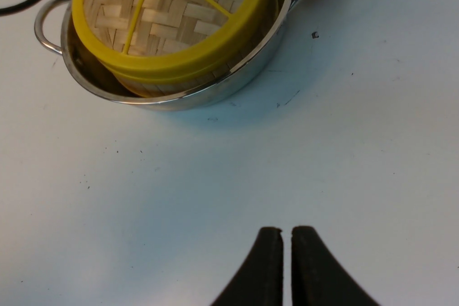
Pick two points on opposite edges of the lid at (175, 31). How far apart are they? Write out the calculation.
True span ≈ 17.1 cm
Edges: (76, 31), (253, 31)
Span in the image = 253 - 76 = 177 px
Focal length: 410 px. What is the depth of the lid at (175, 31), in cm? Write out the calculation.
Depth = focal length × true span / span in the image = 410 × 17.1 / 177 = 39.6 cm
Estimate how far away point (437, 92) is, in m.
0.403
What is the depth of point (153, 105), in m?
0.375
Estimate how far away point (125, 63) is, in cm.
37.2
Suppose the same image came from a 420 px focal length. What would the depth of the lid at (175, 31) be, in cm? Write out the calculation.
Depth = focal length × true span / span in the image = 420 × 17.1 / 177 = 40.6 cm
